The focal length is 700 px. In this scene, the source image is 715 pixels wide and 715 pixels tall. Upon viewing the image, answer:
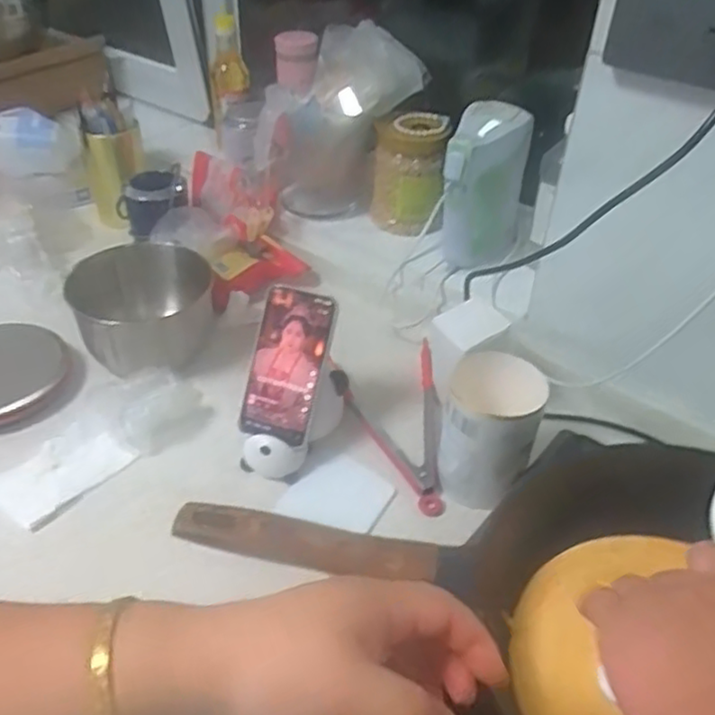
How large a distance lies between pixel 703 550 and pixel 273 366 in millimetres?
455

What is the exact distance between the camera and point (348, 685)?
275 mm

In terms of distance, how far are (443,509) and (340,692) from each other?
440mm

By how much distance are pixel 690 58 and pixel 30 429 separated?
29.36 inches

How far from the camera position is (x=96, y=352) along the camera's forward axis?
2.616 ft

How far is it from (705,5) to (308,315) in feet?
1.409

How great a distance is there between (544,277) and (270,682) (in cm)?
63.4

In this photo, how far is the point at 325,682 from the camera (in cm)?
27.6

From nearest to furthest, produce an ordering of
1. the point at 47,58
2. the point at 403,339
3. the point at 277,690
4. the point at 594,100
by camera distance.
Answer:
1. the point at 277,690
2. the point at 594,100
3. the point at 403,339
4. the point at 47,58

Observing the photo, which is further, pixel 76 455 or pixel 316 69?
pixel 316 69

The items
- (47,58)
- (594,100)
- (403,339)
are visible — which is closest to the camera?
(594,100)

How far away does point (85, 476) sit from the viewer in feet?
2.396

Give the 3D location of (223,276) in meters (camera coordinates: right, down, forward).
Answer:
(-0.183, -0.111, 0.959)

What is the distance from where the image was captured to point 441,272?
0.932 m

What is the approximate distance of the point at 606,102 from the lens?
674 mm

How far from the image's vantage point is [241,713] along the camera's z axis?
27.9 cm

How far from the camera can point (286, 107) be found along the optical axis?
949 millimetres

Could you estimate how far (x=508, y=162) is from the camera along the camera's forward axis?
852 mm

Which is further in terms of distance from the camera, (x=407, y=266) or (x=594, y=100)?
(x=407, y=266)

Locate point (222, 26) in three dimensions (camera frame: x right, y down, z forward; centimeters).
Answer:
(-20.9, -51.3, 109.9)

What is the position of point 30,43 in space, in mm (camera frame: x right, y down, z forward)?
(-552, -529, 1187)

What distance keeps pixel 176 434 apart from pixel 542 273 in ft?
1.489
